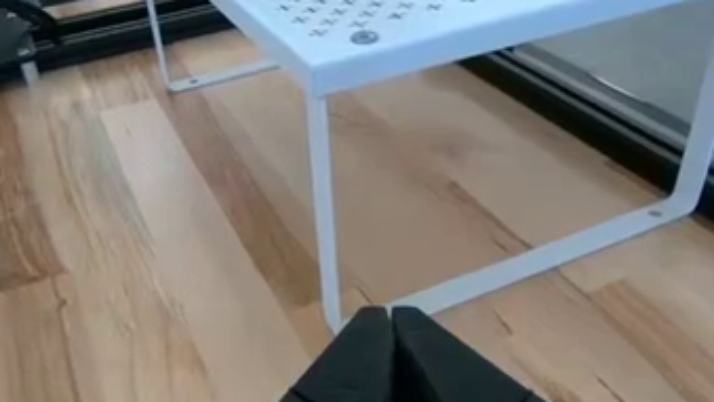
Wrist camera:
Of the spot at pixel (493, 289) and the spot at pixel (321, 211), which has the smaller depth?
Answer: Of the spot at pixel (493, 289) and the spot at pixel (321, 211), the lower depth value goes to the spot at pixel (321, 211).
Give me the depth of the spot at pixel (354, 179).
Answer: From the viewpoint of this photo, the spot at pixel (354, 179) is 41.4cm away.
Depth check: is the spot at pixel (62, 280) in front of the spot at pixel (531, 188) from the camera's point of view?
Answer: yes
